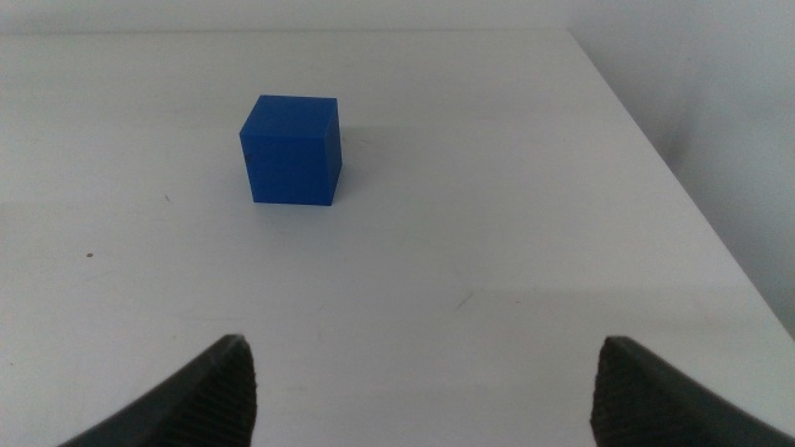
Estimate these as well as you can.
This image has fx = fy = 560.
Gripper needs to face the dark-blue cube. What's the shift across and up/down? Roughly is fine.
7 cm left / 1 cm up
Would moving the gripper 30 cm in its pointing direction leave it still before the dark-blue cube? (yes/no)
no
